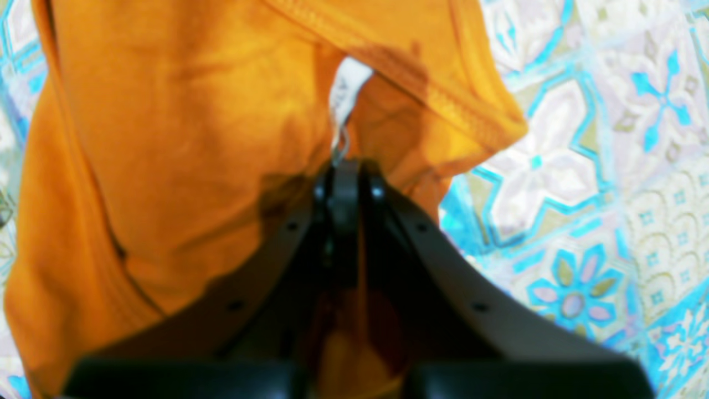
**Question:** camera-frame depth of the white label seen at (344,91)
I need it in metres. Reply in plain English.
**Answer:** Around 0.124 metres.

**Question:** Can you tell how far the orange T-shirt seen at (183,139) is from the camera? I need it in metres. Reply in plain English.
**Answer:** Roughly 0.113 metres from the viewpoint.

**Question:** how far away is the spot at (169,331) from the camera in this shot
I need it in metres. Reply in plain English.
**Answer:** That's 0.051 metres.

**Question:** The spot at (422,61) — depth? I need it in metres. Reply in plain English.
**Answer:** About 0.124 metres from the camera.

